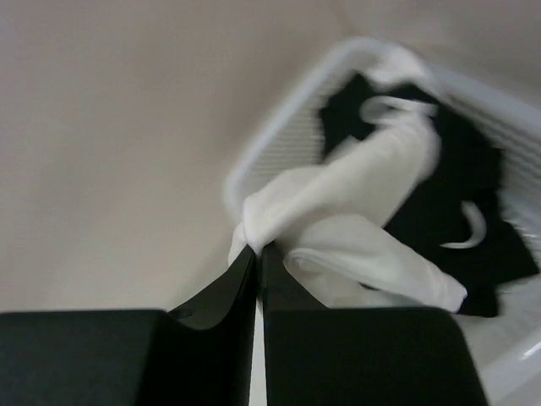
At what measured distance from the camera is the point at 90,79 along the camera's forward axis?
0.305 metres

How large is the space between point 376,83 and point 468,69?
0.088 m

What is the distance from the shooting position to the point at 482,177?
11.00 inches

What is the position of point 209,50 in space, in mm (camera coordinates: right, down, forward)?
(-64, -158, 335)

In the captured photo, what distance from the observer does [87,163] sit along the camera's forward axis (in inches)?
13.96

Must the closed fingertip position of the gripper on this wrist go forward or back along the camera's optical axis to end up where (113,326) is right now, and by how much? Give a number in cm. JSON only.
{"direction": "back", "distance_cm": 11.6}

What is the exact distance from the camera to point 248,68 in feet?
1.205

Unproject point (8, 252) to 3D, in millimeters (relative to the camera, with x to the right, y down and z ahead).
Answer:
(-305, 54, 379)

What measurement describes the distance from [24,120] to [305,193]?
299mm

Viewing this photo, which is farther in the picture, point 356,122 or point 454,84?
point 356,122

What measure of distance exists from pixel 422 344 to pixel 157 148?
387 millimetres

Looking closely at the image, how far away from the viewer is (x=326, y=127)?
14.99 inches

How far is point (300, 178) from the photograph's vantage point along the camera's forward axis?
15.6 centimetres

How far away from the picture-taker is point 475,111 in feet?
0.915

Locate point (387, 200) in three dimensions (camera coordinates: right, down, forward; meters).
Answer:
(0.060, -0.003, 0.173)

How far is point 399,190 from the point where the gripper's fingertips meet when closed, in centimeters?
8.4

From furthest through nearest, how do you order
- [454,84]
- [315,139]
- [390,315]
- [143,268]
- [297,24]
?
[143,268] > [315,139] > [297,24] > [454,84] > [390,315]

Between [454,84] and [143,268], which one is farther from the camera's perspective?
[143,268]

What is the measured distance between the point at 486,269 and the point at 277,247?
0.771ft

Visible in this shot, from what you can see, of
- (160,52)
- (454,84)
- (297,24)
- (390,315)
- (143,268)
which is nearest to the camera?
(390,315)

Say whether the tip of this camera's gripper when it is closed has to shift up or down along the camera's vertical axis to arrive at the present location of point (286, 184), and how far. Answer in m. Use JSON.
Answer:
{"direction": "up", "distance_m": 0.029}

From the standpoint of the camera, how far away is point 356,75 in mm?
367

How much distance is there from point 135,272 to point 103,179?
176 millimetres

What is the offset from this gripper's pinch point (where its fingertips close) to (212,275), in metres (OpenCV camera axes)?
(-0.099, 0.102, 0.432)

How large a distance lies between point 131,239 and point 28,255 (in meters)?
0.116

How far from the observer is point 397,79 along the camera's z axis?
1.032 ft
